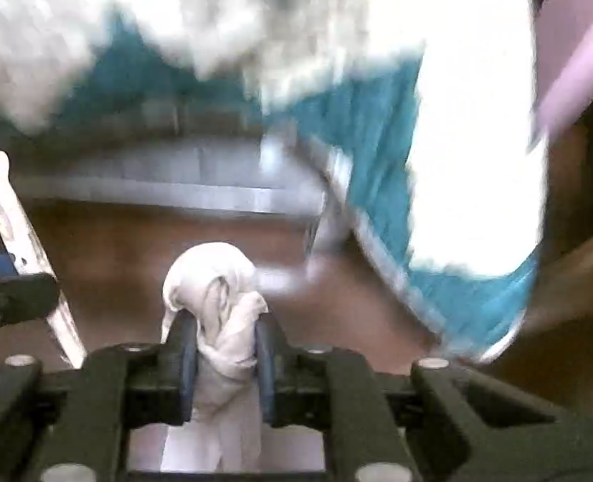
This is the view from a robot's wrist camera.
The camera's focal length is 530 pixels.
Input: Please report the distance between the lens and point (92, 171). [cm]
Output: I'd say 38.8 cm.
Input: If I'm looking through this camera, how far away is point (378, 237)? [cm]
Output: That's 32.3 cm.
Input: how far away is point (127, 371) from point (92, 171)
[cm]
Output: Straight line: 33.2 cm.
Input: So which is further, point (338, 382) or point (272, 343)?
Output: Point (272, 343), I'd say.
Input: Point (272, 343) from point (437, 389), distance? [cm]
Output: About 4.0 cm.
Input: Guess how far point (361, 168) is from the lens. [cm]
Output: Close to 30.8 cm.
